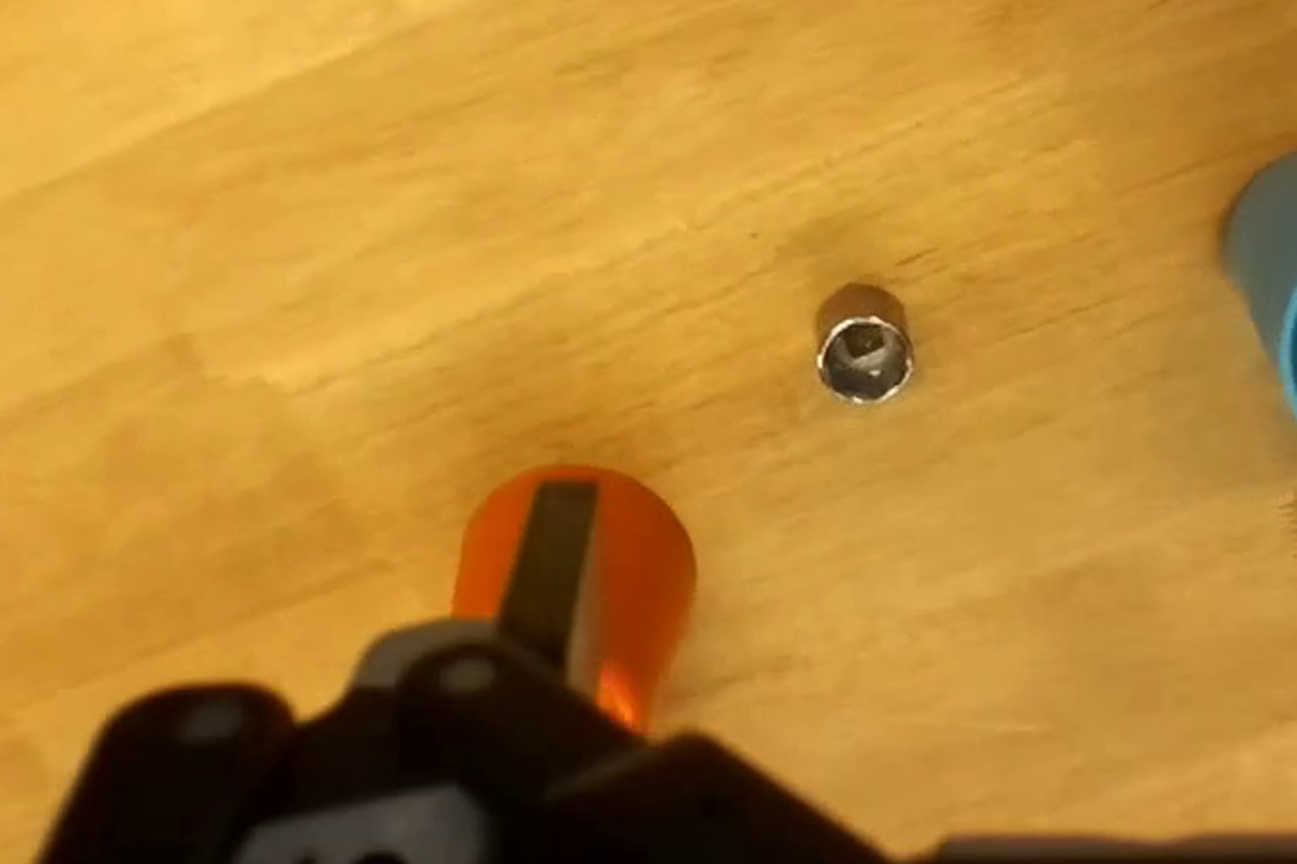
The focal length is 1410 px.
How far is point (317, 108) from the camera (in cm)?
40.6
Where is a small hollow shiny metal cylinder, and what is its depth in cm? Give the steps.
Location: (863, 332)
Edge pixels: (865, 284), (865, 403)
Apparent size = 403 − 284 = 119 px
Physical size ≈ 3.5 cm
Depth = focal length × physical size / apparent size = 1410 × 3.5 / 119 = 41.5 cm
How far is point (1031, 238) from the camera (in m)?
0.411
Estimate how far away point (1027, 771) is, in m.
0.480
